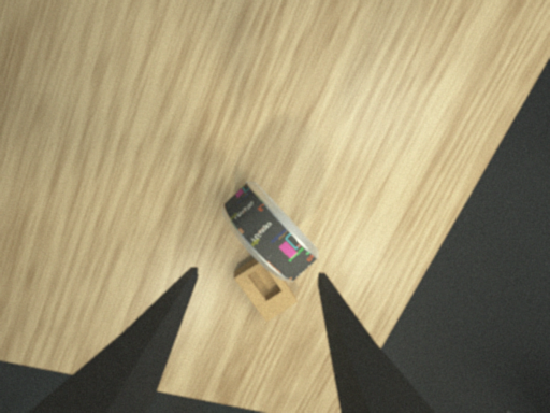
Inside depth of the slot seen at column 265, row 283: 1.1 centimetres
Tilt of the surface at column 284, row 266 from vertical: 74 deg
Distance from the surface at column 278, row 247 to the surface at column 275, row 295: 10.9 centimetres
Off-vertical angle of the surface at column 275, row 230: 73 deg
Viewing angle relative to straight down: 17 deg
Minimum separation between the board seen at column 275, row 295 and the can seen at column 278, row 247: 0.7 centimetres
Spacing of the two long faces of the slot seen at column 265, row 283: 1.9 centimetres
